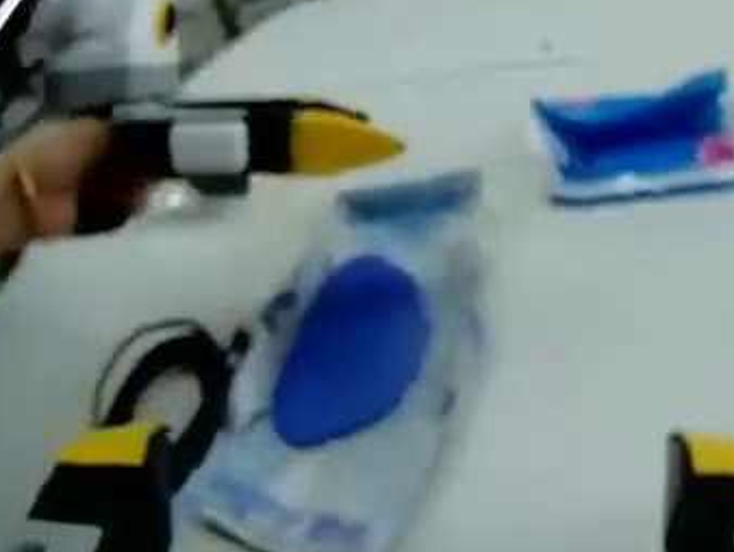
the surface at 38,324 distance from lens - 15.9 inches.
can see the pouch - Yes.
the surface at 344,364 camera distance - 8.5 inches.
